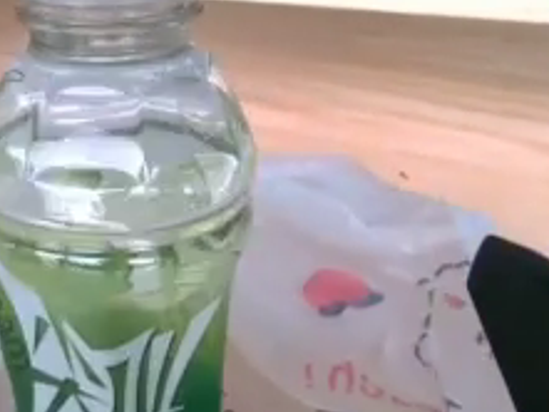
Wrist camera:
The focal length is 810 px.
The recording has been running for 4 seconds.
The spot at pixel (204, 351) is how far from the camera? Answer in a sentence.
The spot at pixel (204, 351) sits about 8.4 in away.

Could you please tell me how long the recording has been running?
The recording has been running for 4 seconds.

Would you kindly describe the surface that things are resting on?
They are resting on a light brown surface that looks like wood.

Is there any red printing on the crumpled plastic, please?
Yes, there is red printing on it.

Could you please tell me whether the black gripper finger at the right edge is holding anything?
No, it doesn't appear to be holding anything.

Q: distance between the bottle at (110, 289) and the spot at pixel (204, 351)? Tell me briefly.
Around 1.5 in.

